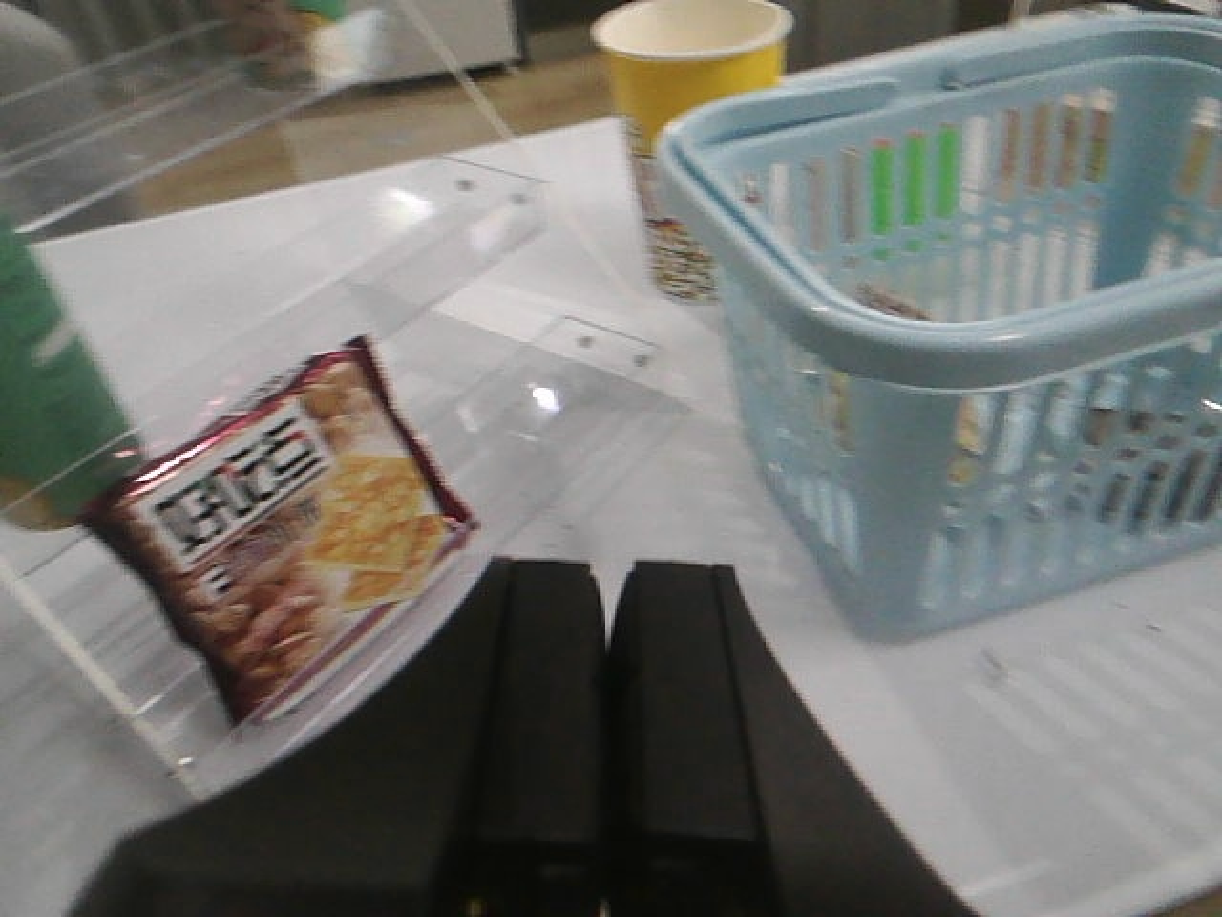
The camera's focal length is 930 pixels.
For someone standing behind the camera and facing the same way, is the maroon cracker packet located at (281, 533) to their right or left of the green bottle located at (69, 444)?
right

If the maroon cracker packet located at (281, 533) were pushed to the left in the image, would it end up nearer the photo's centre?
no

